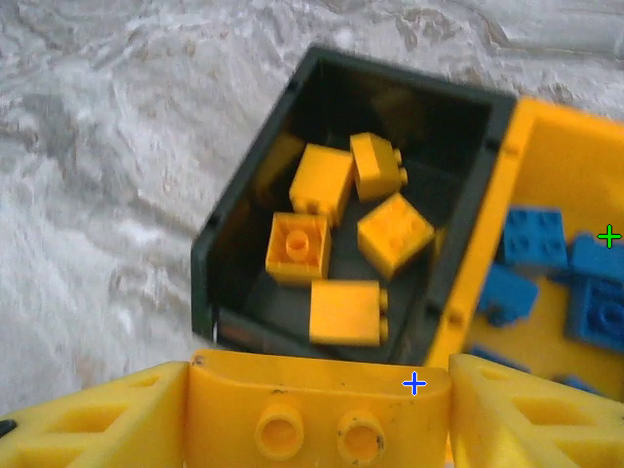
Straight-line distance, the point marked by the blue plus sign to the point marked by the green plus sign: 225 mm.
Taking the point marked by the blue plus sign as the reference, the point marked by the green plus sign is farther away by 153 mm.
